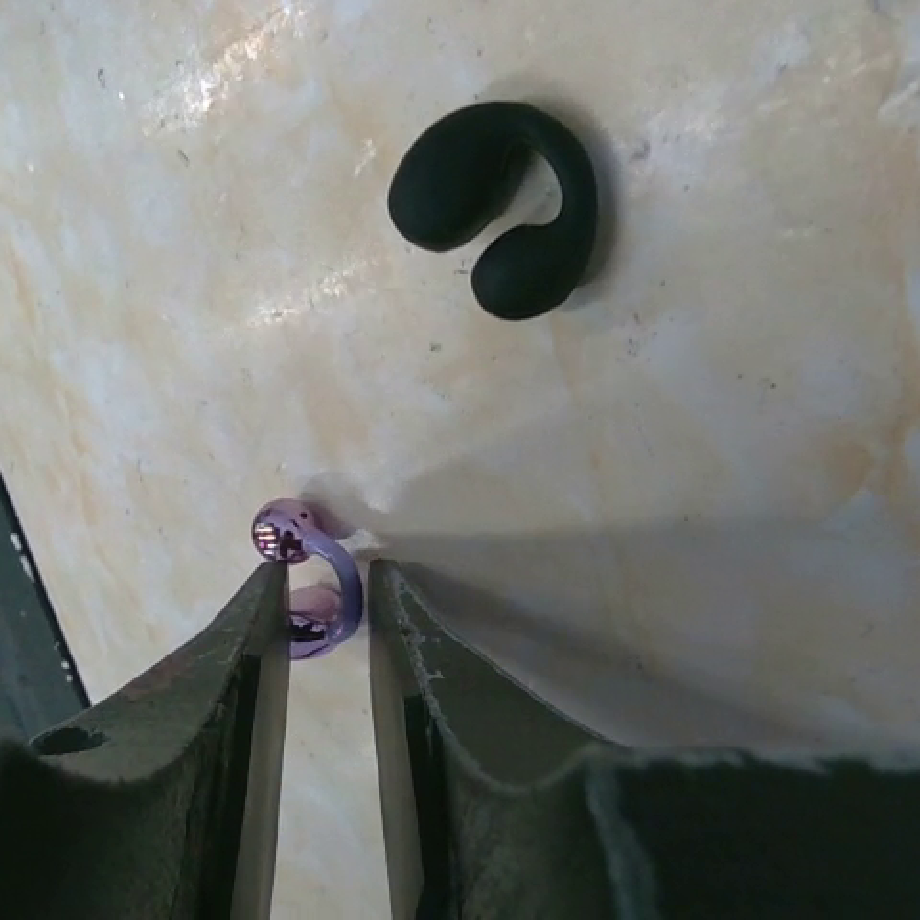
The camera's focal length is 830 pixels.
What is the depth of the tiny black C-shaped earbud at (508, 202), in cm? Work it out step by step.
True size ~ 2.6 cm
Edges: (428, 130), (583, 270)
Size in the image = sqrt((583 - 428)**2 + (270 - 130)**2) = 209 px
Distance = focal length * true size / size in the image = 830 * 2.6 / 209 = 10.3 cm
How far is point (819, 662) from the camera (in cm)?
10.0
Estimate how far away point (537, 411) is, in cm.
11.7
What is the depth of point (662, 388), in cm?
10.3
